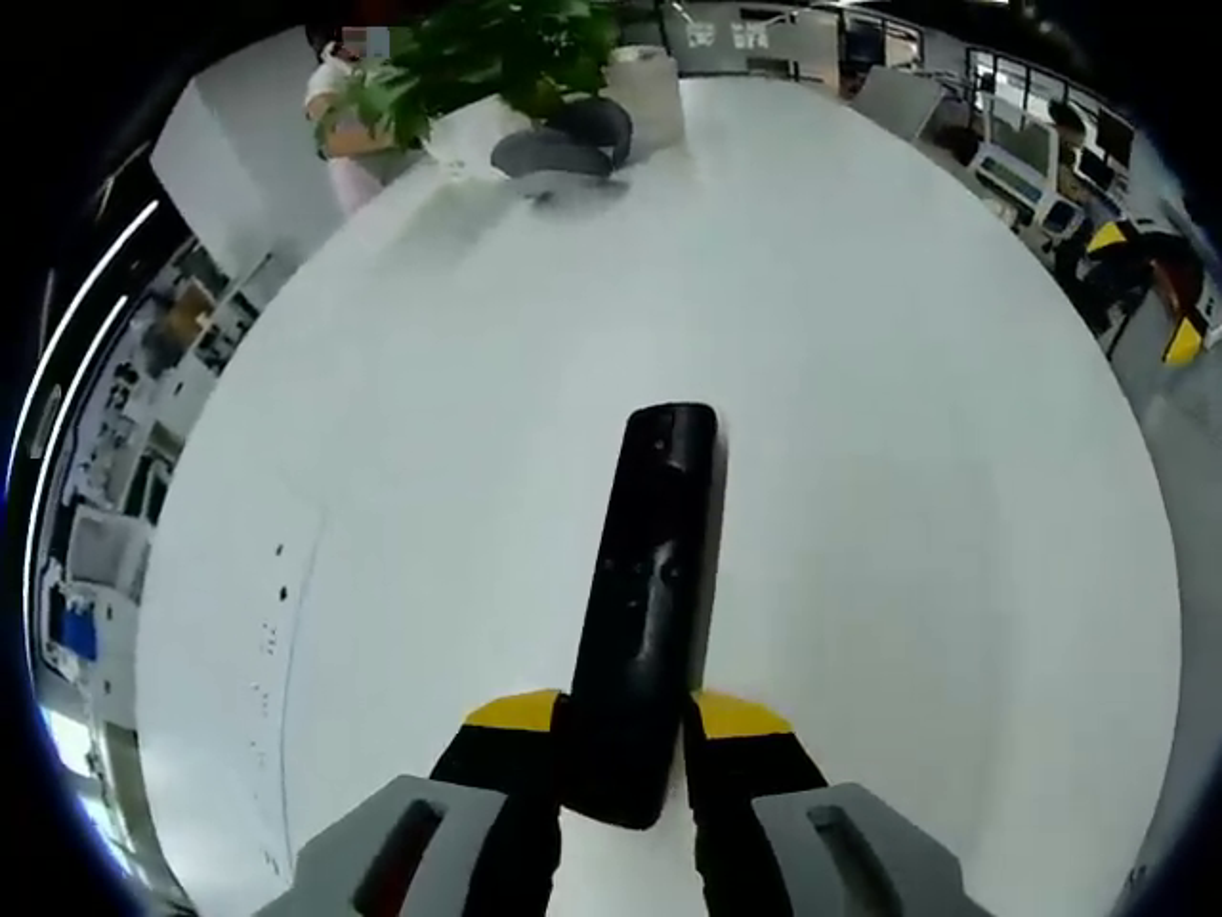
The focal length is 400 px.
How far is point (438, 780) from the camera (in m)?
0.060
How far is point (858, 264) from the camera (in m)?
0.198
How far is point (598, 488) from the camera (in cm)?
16.3
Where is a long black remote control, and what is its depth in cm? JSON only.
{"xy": [621, 711], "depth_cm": 10.2}
